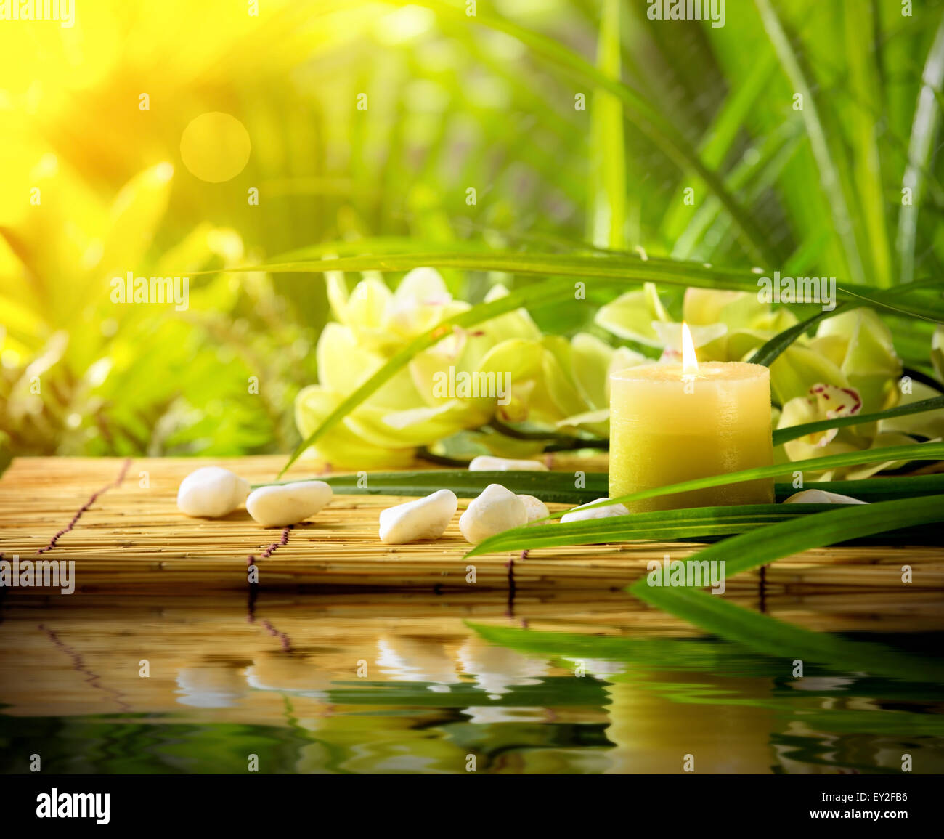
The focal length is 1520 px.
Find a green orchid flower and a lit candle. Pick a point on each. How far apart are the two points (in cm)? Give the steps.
Green orchid flower: at (428, 378), depth ≈ 65.1 cm
Lit candle: at (689, 430), depth ≈ 53.7 cm
Difference across the image ≈ 9.8 cm
Depth difference = 65.1 - 53.7 = 11.4 cm
Straight-line distance = √(difference across the image² + depth difference²) = √(9.8² + 11.4²) = 15.0 cm
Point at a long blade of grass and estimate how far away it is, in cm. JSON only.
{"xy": [650, 527], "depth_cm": 49.5}
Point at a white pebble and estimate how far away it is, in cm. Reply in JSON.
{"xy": [287, 503], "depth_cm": 56.4}
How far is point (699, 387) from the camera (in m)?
0.535
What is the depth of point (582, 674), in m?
0.447
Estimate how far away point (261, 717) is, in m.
0.423
